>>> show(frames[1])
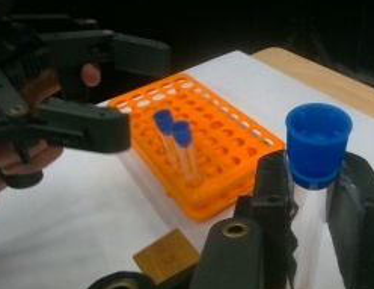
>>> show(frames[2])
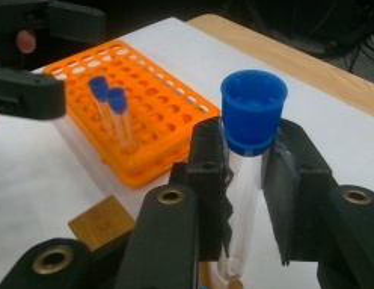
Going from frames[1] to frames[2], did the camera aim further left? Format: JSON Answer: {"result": "no"}
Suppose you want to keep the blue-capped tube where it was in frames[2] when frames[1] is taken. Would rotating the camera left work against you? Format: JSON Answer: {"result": "yes"}
